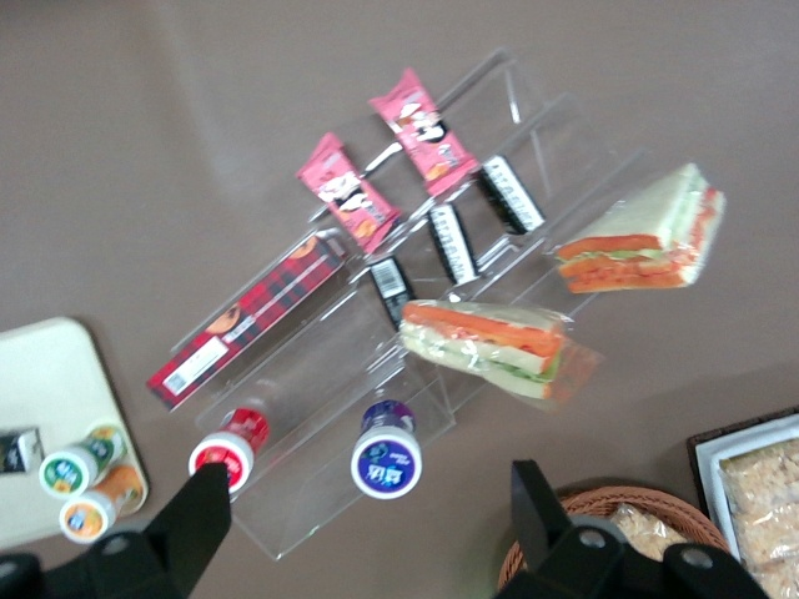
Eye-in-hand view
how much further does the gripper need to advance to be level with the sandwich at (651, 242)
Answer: About 18.8 centimetres
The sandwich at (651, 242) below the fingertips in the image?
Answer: No
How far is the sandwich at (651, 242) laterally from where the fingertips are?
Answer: Right 17.9 centimetres
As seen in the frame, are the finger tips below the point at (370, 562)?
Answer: No
